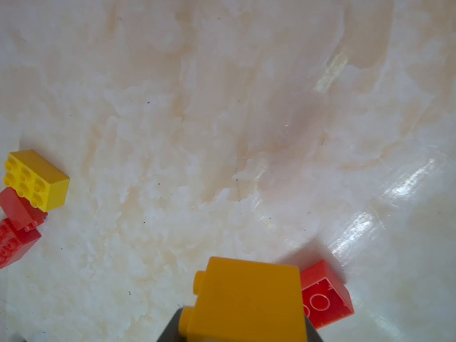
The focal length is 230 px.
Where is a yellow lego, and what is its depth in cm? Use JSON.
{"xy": [242, 328], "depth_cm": 7.2}
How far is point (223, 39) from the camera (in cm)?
14.6
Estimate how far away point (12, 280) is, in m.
0.30
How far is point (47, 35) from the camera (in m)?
0.18
